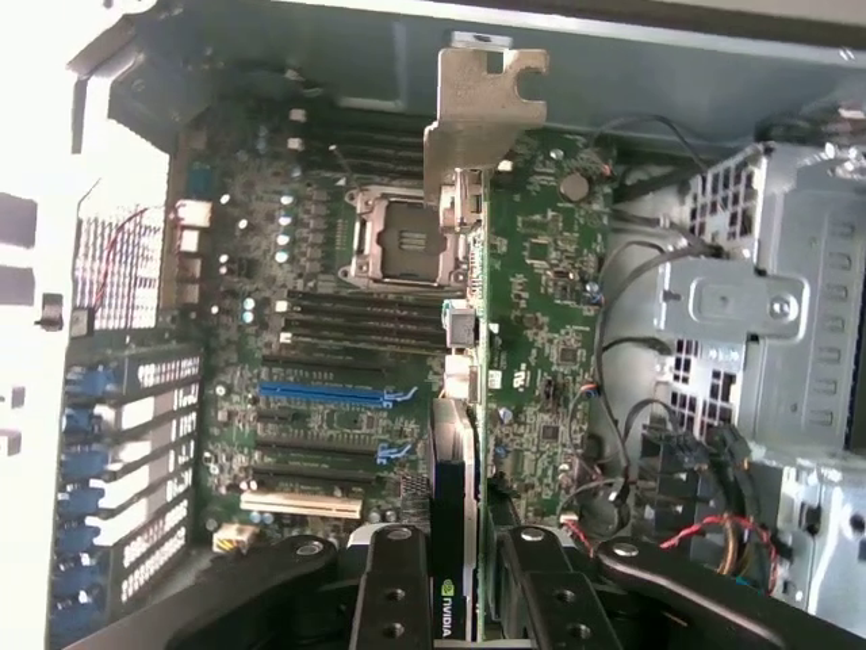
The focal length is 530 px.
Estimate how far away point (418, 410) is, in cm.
39.1
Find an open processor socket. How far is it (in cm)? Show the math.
Location: (393, 243)
Endpoints: (355, 236), (458, 242)
Size in pixels = sqrt((458 - 355)**2 + (242 - 236)**2) = 103 px
Actual size ~ 7.4 cm
Depth = focal length * actual size / size in pixels = 530 * 7.4 / 103 = 38.1 cm
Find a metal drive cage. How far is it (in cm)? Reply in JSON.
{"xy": [758, 312], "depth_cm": 31.4}
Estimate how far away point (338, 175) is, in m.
0.386
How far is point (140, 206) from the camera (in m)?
0.317
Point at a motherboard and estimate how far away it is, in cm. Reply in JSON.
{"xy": [541, 297], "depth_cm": 39.2}
